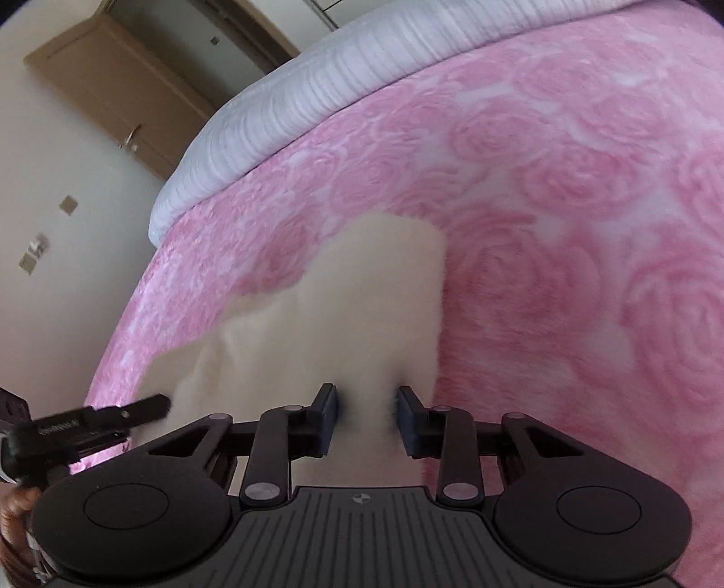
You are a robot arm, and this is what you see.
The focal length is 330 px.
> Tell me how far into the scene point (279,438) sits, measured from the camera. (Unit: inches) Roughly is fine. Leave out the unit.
3
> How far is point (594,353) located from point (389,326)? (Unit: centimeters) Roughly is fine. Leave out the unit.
11
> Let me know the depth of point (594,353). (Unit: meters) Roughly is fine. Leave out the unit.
0.14
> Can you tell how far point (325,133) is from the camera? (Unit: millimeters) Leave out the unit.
541
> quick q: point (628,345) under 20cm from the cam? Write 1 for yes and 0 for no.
1
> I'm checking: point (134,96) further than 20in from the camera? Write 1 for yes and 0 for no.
1
